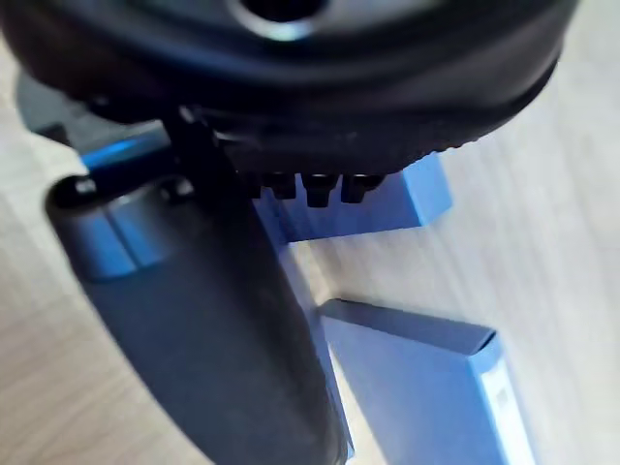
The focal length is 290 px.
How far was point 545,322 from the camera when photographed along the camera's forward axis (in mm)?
205

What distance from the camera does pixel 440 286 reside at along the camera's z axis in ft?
0.881

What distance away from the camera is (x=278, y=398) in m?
0.065

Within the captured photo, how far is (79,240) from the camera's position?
4.3 cm

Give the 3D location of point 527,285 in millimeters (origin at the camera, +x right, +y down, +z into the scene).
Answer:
(148, 34, 204)

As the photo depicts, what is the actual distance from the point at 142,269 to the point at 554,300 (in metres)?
0.240

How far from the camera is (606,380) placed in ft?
0.613

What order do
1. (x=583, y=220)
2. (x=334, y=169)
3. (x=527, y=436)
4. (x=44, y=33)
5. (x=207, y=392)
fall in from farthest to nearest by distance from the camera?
1. (x=527, y=436)
2. (x=583, y=220)
3. (x=334, y=169)
4. (x=207, y=392)
5. (x=44, y=33)

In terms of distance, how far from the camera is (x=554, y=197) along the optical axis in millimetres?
165

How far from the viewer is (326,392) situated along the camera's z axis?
8.0cm

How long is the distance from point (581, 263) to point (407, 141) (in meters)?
0.173

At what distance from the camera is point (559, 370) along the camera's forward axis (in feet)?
0.697

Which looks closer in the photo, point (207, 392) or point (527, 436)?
point (207, 392)

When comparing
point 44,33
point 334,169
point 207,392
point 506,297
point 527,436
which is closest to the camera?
point 44,33

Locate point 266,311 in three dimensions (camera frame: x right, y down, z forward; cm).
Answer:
(-1.0, 1.6, 6.1)

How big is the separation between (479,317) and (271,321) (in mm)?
246

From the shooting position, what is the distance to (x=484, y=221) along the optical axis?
0.208 m

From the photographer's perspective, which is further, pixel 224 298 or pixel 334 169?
pixel 334 169

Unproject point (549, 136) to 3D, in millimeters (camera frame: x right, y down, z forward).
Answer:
(123, -53, 153)

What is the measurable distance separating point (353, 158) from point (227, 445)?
7.6cm

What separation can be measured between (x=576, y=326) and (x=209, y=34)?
0.827 feet

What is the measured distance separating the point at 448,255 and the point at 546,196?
0.092m
